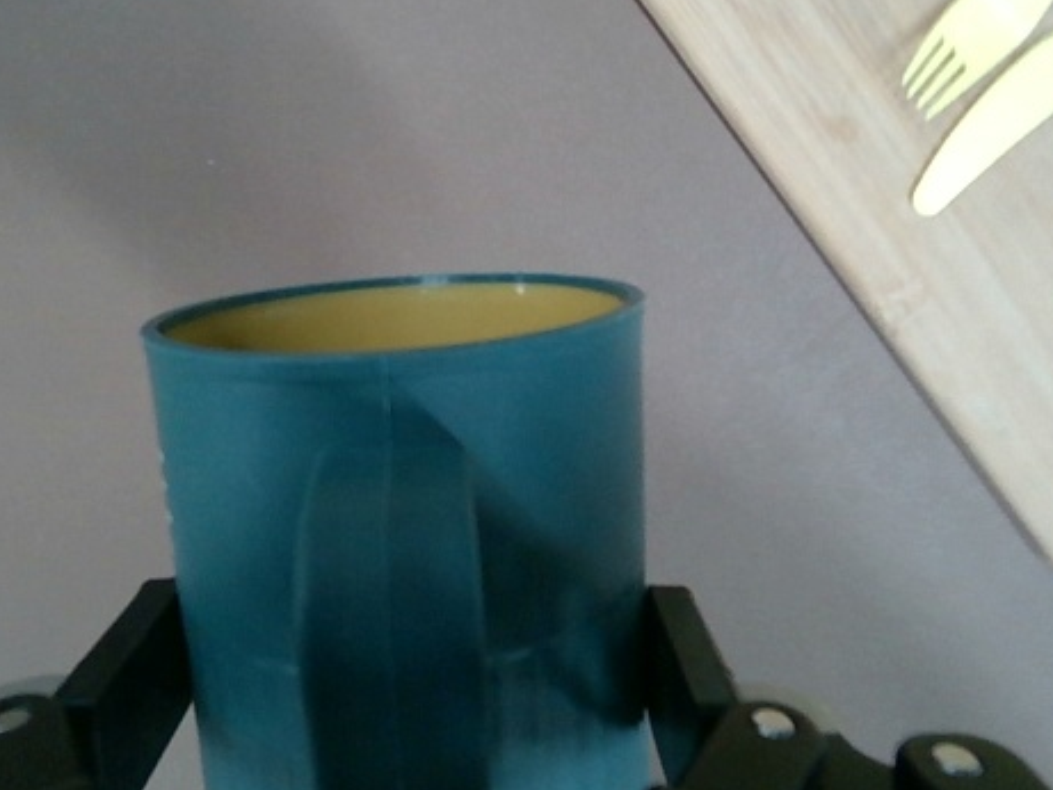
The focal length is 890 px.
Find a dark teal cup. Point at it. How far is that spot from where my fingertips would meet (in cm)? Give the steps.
Where the fingertips would meet: pixel (417, 645), depth ≈ 16.4 cm
Dark teal cup: pixel (403, 460), depth ≈ 11.0 cm
Forward = object depth − fingertip depth = 11.0 − 16.4 = -5.4 cm
Right of the fingertips ≈ 0.2 cm
Down from the fingertips ≈ -4.4 cm
Straight-line distance = √(forward² + right² + down²) = √((-5.4)² + 0.2² + (-4.4)²) = 7.0 cm
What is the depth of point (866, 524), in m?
0.36
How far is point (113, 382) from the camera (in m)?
0.35
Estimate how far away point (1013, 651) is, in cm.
37.4
